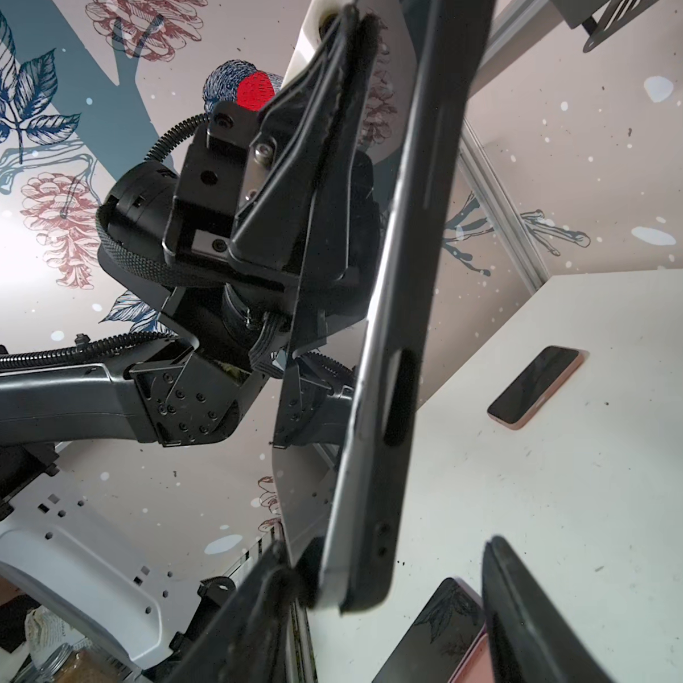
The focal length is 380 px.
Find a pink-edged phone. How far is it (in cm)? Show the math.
Position in the image: (555, 363)
Edge pixels: (500, 422), (569, 349)
Size in pixels = sqrt((569 - 500)^2 + (422 - 349)^2) = 100 px
Real size ≈ 14.9 cm
Distance from the camera = focal length * real size / size in pixels = 380 * 14.9 / 100 = 56.6 cm
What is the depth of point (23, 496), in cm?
32.4
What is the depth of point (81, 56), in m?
0.59
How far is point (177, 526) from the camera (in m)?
0.69
